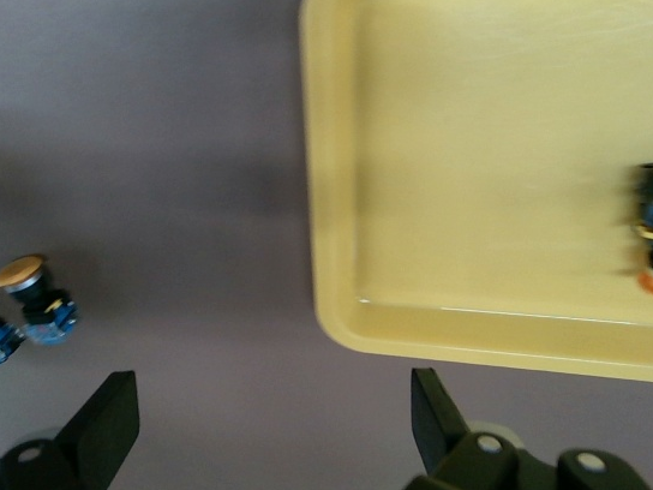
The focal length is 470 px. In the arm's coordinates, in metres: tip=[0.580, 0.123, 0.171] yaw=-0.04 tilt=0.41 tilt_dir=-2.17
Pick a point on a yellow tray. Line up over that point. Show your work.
Yellow tray: at (333, 160)
Where the gripper would land: (339, 196)
Gap right in the picture ≈ -0.004 m
Gap up in the picture ≈ 0.026 m
Picture right, in the arm's axes = (cos(yaw), sin(yaw)) = (cos(-0.04), sin(-0.04)) = (0.999, -0.040)
Picture up, in the arm's axes = (-sin(yaw), cos(yaw)) = (0.040, 0.999)
Move = gap right × picture right + gap up × picture up = -0.004 × (0.999, -0.040) + 0.026 × (0.040, 0.999) = (-0.003, 0.026) m
Target = tip + move = (0.580, 0.123) + (-0.003, 0.026) = (0.577, 0.149) m
Distance to move = √((-0.003)² + 0.026²) = 0.026 m
Lined up before moving (within 0.02 m)? 0.026 ≥ 0.02, so no
